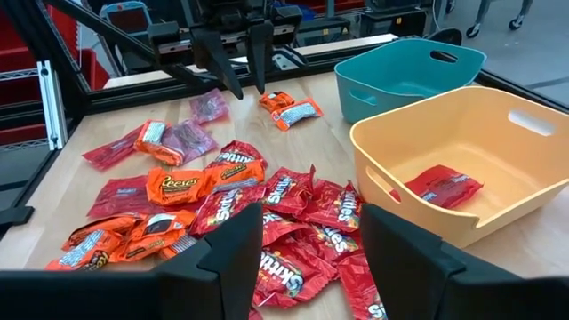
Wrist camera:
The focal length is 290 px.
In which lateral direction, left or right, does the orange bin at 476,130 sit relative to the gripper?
right
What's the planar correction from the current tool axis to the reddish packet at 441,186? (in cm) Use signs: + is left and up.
(-15.9, -8.0)
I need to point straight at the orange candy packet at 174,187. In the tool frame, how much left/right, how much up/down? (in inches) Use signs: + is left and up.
(5.6, -3.7)
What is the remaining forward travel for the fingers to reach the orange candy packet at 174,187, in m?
0.214
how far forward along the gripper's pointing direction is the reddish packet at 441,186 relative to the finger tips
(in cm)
19.0
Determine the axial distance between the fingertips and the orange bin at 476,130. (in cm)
25.3
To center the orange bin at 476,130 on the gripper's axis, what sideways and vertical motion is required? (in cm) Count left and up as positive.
(-22.7, -3.3)
